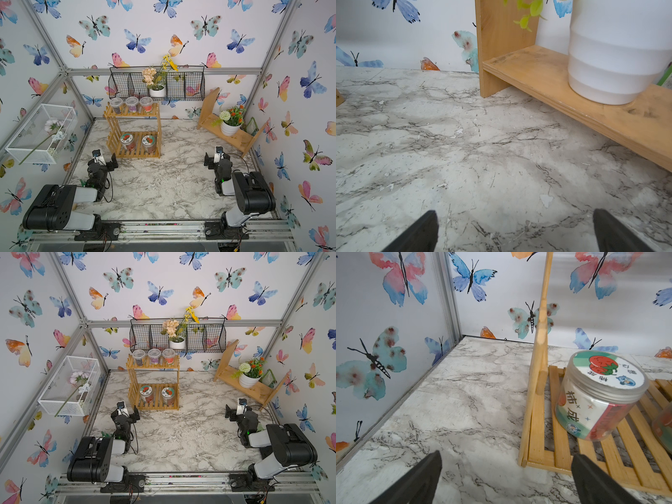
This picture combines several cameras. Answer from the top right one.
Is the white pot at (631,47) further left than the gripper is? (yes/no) no
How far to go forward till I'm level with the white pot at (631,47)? Approximately 11.3 cm.
